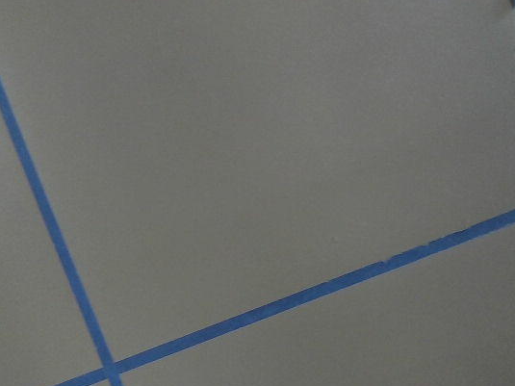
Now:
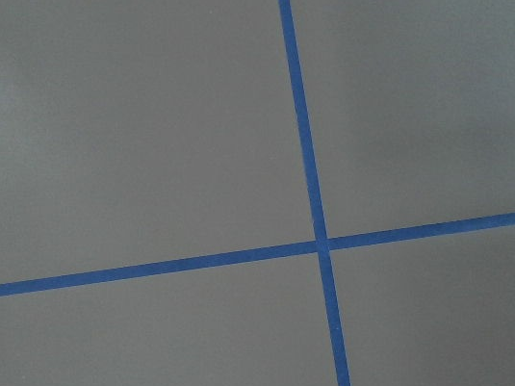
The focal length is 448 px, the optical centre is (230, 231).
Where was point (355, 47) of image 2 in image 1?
[99, 154]
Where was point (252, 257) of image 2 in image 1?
out of view
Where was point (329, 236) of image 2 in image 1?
[115, 359]
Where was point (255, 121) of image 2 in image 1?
[18, 256]
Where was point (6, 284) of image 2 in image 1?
out of view
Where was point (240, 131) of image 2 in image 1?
[5, 270]
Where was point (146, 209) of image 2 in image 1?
out of view
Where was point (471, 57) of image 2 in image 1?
[219, 136]
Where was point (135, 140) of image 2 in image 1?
out of view
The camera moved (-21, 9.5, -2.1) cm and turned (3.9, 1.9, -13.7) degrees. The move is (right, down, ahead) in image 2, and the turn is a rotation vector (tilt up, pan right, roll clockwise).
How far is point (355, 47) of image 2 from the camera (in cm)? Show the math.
In image 1: (99, 154)
Lens distortion: small
Corrected for the turn = (99, 154) rotated by (-3.9, -1.9, 13.7) degrees = (103, 154)
Disparity in x = 103 − 355 = -252 px
Pixels from centre = 103 − 230 = -127 px
Depth = (focal length × move right − pixels from centre × move ahead) ÷ disparity = (448 × (-21) − (-127) × (-2.1)) ÷ (-252) = (-9408 − 266.7) ÷ (-252) = -9674.7 ÷ (-252) = 38.4 cm
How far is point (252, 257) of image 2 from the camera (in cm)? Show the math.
In image 1: out of view, so can't triangulate
Depth by eye ≈ 37.2 cm
